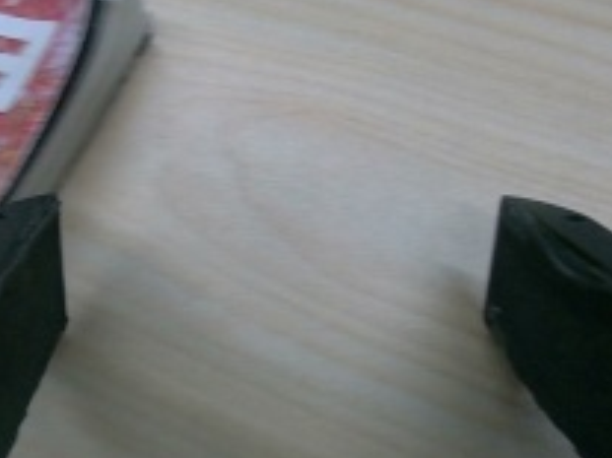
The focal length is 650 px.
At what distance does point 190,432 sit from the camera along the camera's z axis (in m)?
0.099

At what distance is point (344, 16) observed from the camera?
134 mm

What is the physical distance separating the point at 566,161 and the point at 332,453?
0.068 m

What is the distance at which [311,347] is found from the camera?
0.107m

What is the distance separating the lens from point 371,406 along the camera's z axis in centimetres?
10.4

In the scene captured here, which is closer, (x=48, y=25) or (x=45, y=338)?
(x=45, y=338)

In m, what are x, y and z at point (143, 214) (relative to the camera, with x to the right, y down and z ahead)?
(-0.029, -0.003, 0.113)

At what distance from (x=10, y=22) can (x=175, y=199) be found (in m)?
0.048

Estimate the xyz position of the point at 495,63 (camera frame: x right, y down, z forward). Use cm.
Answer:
(3.7, -3.3, 13.2)

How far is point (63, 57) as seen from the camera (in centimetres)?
10.6

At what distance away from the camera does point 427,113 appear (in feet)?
0.413

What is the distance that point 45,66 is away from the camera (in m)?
0.107

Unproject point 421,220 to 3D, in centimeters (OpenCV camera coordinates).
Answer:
(2.0, -0.2, 11.7)

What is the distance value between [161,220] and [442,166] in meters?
0.052

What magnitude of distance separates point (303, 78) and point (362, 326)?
5.0 centimetres

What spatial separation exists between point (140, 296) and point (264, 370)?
24 millimetres

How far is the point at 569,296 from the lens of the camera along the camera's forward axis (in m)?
0.077

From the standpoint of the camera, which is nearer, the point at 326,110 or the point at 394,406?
the point at 394,406

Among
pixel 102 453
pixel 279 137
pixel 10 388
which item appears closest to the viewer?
pixel 10 388

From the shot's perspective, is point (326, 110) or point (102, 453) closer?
point (102, 453)

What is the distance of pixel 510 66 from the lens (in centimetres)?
13.2

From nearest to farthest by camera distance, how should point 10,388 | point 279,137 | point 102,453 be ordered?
point 10,388, point 102,453, point 279,137

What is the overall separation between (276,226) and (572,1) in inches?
3.19
